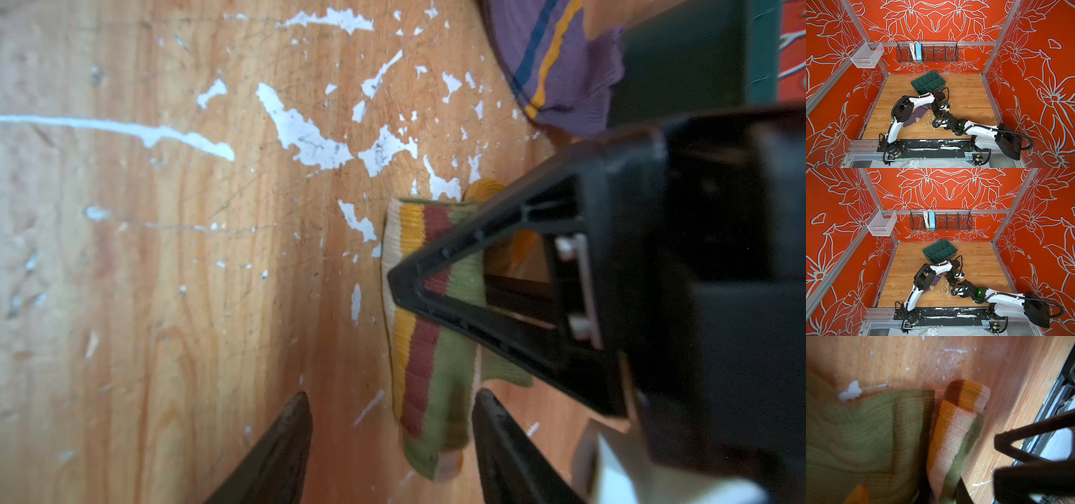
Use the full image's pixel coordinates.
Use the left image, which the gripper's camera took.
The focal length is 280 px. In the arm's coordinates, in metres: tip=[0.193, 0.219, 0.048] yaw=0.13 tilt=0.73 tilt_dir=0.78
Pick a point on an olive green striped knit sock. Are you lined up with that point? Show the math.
Olive green striped knit sock: pixel (436, 361)
Spot straight below the gripper: (346, 365)
Error right in the image ~ 0.026 m
Error up in the image ~ 0.006 m
Image right, in the arm's axes = (cos(yaw), sin(yaw)) = (cos(0.13), sin(0.13)) = (0.992, 0.130)
Image up, in the arm's axes = (-sin(yaw), cos(yaw)) = (-0.130, 0.992)
Move = error right * image right + error up * image up = 0.026 * (0.992, 0.130) + 0.006 * (-0.130, 0.992) = (0.025, 0.009) m
Target = tip + move = (0.193, 0.219) + (0.025, 0.009) = (0.218, 0.228) m
Length of the move = sqrt(0.025**2 + 0.009**2) = 0.027 m
Lined up (within 0.02 m)? 0.027 >= 0.02, so no
